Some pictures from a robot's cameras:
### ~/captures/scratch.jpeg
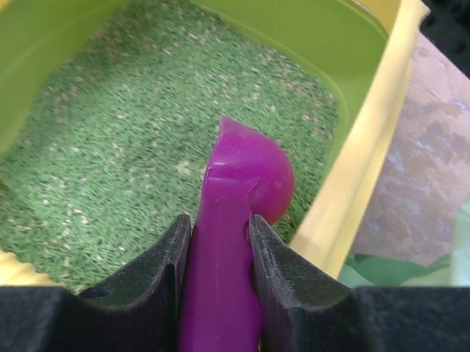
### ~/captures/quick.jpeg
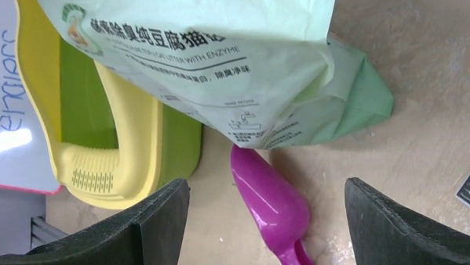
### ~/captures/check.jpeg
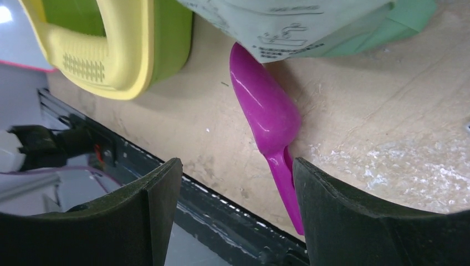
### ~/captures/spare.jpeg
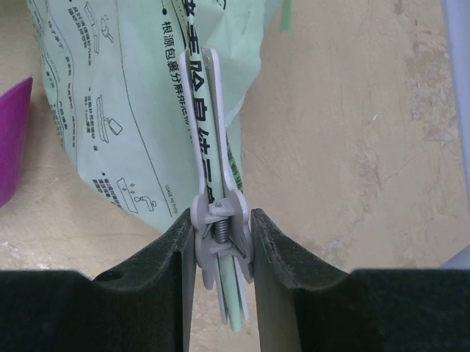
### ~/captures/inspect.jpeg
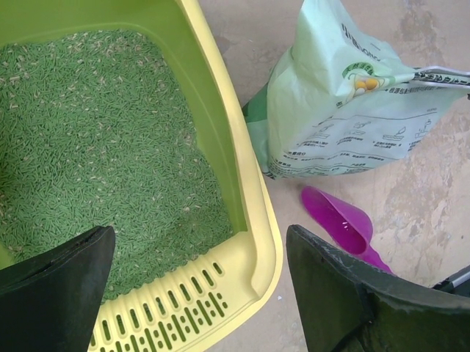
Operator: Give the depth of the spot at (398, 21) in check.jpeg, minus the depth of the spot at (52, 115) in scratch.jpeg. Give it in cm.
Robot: -13
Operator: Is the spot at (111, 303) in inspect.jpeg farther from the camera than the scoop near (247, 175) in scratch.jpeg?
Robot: yep
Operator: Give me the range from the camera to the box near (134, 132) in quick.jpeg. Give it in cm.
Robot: 38
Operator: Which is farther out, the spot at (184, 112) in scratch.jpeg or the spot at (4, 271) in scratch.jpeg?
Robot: spot at (184, 112) in scratch.jpeg
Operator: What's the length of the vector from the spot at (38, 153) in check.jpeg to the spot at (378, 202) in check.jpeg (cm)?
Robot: 57
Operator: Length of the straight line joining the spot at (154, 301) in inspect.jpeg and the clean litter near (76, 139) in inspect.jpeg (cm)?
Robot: 19
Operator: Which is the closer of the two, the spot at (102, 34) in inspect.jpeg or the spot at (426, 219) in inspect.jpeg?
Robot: spot at (102, 34) in inspect.jpeg
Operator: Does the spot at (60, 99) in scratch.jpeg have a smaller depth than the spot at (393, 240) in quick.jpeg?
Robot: nope
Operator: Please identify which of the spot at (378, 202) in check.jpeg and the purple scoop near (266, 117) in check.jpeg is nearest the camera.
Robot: spot at (378, 202) in check.jpeg
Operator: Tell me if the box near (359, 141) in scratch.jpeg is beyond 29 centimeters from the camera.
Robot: nope
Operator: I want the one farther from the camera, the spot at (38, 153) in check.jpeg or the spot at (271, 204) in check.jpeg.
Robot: spot at (38, 153) in check.jpeg
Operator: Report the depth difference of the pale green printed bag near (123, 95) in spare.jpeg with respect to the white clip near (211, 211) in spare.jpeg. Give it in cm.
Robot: 2
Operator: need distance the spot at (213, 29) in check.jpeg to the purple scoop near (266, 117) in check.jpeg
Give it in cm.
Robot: 15
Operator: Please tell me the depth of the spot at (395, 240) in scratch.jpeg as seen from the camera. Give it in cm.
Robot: 31
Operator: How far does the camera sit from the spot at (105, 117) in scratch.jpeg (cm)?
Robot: 30
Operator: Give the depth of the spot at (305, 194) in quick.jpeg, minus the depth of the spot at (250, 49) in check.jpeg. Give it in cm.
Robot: 21
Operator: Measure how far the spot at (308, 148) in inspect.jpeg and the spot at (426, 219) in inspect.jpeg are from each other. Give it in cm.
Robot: 34
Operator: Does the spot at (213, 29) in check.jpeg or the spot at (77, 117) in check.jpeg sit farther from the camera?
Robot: spot at (77, 117) in check.jpeg
